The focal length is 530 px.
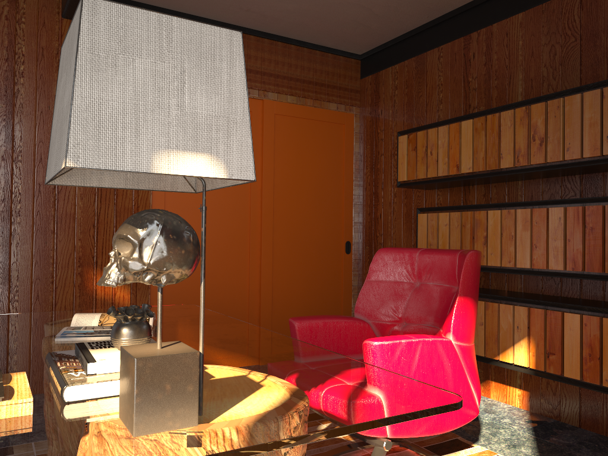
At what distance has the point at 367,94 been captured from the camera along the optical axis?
4.47m

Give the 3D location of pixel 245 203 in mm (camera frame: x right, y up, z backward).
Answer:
(-448, 184, -4037)

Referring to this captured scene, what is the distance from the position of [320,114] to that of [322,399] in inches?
136

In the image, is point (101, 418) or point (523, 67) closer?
point (101, 418)

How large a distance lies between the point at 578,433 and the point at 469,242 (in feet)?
3.73

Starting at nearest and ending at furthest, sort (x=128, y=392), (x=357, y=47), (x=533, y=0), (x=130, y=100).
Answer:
1. (x=130, y=100)
2. (x=128, y=392)
3. (x=533, y=0)
4. (x=357, y=47)

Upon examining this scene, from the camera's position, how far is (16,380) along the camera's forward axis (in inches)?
46.0

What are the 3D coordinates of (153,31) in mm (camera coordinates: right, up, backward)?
(-250, 326, -873)

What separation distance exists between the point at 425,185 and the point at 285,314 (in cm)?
151

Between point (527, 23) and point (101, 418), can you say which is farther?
point (527, 23)

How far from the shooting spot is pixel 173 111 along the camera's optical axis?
2.88ft

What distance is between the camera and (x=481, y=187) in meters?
3.41

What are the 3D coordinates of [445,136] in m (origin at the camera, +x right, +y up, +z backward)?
(0.88, 0.57, -3.26)

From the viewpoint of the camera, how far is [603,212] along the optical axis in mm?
2425

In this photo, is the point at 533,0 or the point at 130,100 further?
the point at 533,0

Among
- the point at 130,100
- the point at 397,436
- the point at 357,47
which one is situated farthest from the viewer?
the point at 357,47

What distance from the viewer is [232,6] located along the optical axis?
362 cm

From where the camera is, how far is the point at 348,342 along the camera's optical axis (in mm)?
2283

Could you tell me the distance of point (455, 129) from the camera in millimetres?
3190

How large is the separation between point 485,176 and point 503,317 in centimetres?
80

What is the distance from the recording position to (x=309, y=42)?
4255mm

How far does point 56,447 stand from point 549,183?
285cm

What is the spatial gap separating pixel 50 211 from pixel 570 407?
3.25 metres
